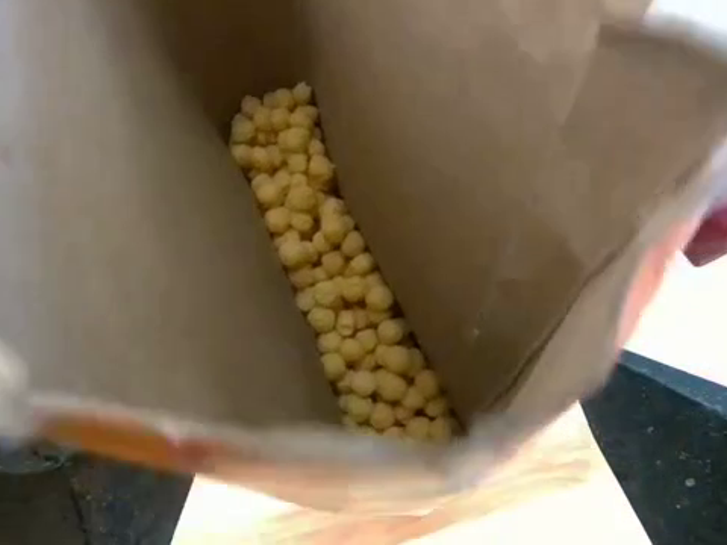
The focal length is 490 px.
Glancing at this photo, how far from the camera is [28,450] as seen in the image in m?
0.060

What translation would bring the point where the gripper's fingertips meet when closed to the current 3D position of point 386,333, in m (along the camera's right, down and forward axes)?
(0.001, 0.004, 0.086)

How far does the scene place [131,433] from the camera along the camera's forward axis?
2.75 inches

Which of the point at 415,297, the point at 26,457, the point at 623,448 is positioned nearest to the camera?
the point at 26,457

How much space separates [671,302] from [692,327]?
0.062 feet

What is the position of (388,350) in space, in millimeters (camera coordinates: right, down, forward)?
(10, 31, 195)

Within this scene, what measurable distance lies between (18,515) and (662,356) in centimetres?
32.3

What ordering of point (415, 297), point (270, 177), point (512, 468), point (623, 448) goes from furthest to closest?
1. point (512, 468)
2. point (270, 177)
3. point (415, 297)
4. point (623, 448)

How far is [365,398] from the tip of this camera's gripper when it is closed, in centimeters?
9.0

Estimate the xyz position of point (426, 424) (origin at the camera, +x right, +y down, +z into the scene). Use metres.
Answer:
(0.024, 0.058, 0.187)

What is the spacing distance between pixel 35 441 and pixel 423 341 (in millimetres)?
140

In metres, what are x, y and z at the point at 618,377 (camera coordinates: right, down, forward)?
(0.048, 0.020, 0.092)

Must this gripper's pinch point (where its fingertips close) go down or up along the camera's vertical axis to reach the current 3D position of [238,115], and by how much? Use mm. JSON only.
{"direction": "up", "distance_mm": 89}

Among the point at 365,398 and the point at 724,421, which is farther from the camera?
the point at 365,398

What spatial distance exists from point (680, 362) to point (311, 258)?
234 mm

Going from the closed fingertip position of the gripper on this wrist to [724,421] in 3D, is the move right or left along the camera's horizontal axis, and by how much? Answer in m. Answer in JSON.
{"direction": "right", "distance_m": 0.043}

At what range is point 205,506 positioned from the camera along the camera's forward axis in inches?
10.65

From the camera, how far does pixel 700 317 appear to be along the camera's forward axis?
0.302m

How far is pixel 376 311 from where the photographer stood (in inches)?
7.85

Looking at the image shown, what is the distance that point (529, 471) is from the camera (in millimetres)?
269

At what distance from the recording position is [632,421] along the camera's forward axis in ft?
0.287

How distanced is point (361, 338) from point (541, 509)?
6.01 inches

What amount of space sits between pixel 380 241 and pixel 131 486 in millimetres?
130

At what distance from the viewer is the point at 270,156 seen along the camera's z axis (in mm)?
213

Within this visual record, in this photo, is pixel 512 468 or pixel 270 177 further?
pixel 512 468

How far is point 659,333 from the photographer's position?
29.7cm

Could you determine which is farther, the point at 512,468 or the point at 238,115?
the point at 512,468
